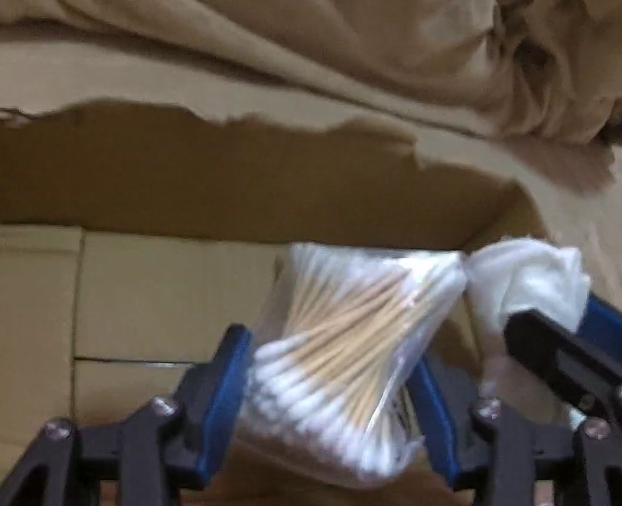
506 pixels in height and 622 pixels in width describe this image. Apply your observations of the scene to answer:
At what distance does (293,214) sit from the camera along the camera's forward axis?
0.520ft

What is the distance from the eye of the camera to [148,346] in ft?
0.441

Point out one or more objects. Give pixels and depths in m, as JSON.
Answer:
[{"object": "sock", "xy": [526, 282], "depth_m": 0.112}]

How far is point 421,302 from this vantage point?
99 millimetres

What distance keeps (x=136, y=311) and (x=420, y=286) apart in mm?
109

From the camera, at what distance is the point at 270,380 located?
0.097 m

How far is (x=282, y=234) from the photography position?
0.168 metres

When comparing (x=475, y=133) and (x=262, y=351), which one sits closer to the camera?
(x=262, y=351)

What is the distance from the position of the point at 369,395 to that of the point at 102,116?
0.378 ft

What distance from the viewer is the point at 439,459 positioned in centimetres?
7.0

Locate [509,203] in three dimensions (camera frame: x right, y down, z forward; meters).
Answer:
(0.100, -0.025, 0.170)

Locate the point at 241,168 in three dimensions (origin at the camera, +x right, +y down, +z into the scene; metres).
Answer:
(-0.026, -0.031, 0.133)

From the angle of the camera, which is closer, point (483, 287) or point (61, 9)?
point (483, 287)

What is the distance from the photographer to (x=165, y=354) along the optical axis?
0.135 m

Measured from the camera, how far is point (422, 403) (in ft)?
0.282

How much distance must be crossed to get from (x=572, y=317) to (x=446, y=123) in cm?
25.6

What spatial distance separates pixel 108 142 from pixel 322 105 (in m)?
0.192

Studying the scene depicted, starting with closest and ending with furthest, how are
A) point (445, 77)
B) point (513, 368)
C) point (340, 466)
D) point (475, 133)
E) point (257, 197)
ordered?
point (340, 466)
point (513, 368)
point (257, 197)
point (445, 77)
point (475, 133)
